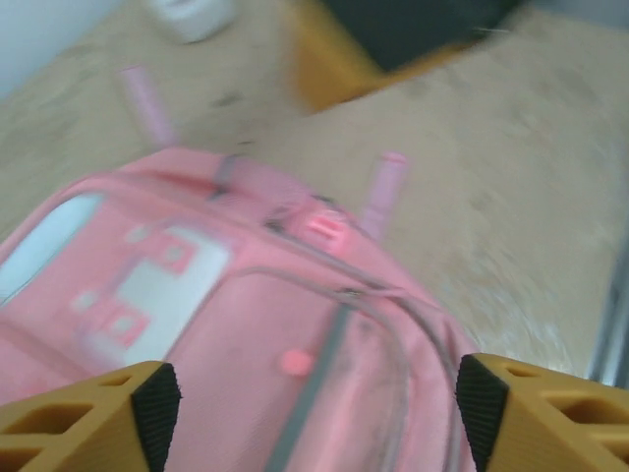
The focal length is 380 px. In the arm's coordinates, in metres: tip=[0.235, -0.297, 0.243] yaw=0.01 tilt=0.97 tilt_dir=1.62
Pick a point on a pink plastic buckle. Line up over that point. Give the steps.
Pink plastic buckle: at (326, 231)
Where the gripper would land: (328, 412)
Gap right in the image ≈ -0.001 m
Gap up in the image ≈ 0.135 m
Image right, in the arm's axes = (cos(yaw), sin(yaw)) = (cos(0.01), sin(0.01)) = (1.000, 0.010)
Image up, in the arm's axes = (-sin(yaw), cos(yaw)) = (-0.010, 1.000)
Move = gap right × image right + gap up × image up = -0.001 × (1.000, 0.010) + 0.135 × (-0.010, 1.000) = (-0.002, 0.135) m
New position = tip + move = (0.235, -0.297) + (-0.002, 0.135) = (0.233, -0.162) m
Length of the move = √((-0.002)² + 0.135²) = 0.135 m
Already lined up (within 0.02 m)? 0.135 ≥ 0.02, so no
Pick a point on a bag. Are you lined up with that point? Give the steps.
Bag: at (201, 261)
Where the gripper would land: (328, 412)
Gap right in the image ≈ -0.089 m
Gap up in the image ≈ 0.101 m
Image right, in the arm's axes = (cos(yaw), sin(yaw)) = (cos(0.01), sin(0.01)) = (1.000, 0.010)
Image up, in the arm's axes = (-sin(yaw), cos(yaw)) = (-0.010, 1.000)
Move = gap right × image right + gap up × image up = -0.089 × (1.000, 0.010) + 0.101 × (-0.010, 1.000) = (-0.090, 0.100) m
New position = tip + move = (0.235, -0.297) + (-0.090, 0.100) = (0.145, -0.197) m
Length of the move = √((-0.090)² + 0.100²) = 0.135 m
Lined up (within 0.02 m)? 0.135 ≥ 0.02, so no
